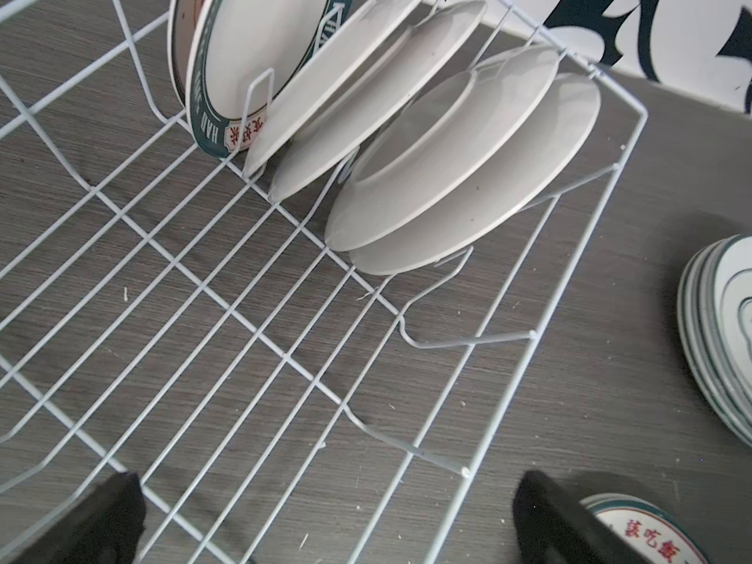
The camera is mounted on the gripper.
When the top plate at (384, 11) is moved to the white-backed plate at (531, 158), does it go right or left in the photo?
right

Vertical direction only, in the image: which way is the white-backed plate at (531, 158) from the top plate at (384, 11), up or down?
down

